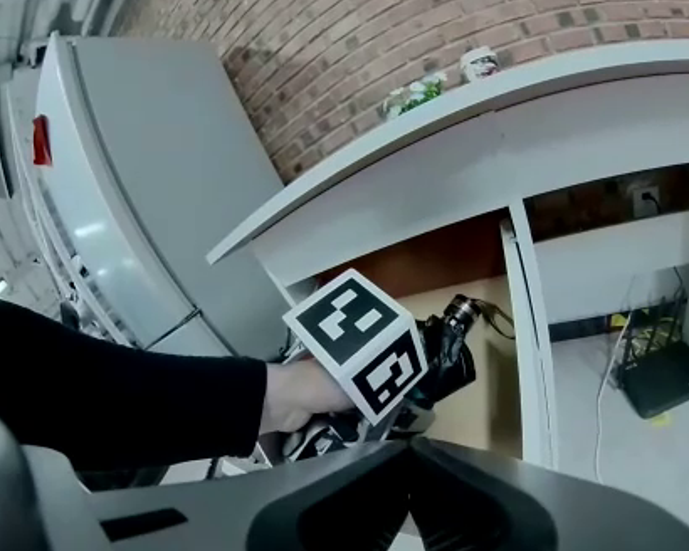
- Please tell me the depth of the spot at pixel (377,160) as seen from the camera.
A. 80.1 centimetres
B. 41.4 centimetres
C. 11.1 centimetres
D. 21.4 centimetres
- D.
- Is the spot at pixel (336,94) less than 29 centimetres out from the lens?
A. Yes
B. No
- B.
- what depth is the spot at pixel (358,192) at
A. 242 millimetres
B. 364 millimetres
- A.
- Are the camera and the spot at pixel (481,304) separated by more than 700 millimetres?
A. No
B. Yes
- A.
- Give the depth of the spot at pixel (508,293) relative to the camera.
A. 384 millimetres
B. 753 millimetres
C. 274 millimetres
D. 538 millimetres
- C.
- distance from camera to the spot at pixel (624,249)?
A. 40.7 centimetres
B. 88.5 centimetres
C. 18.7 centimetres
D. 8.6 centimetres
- A.
